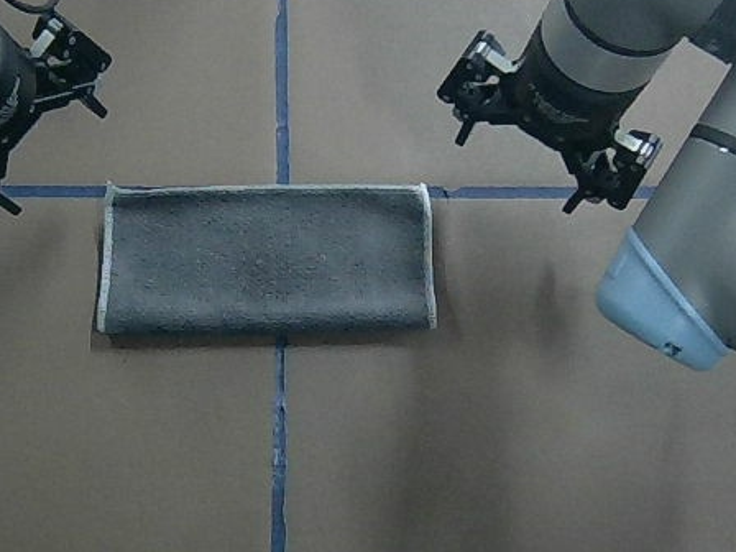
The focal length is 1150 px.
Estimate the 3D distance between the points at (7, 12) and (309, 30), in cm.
25.1
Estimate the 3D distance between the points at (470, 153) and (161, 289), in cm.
26.6
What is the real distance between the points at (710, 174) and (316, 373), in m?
0.351
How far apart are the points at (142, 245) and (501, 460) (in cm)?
31.1
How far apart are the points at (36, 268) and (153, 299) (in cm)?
9.6
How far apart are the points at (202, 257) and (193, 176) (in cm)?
7.3
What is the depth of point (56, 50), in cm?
73.5
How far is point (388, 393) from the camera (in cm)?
84.3
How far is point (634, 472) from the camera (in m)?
0.821
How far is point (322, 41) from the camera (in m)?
0.944
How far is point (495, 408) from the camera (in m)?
0.838
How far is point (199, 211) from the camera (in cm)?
88.2
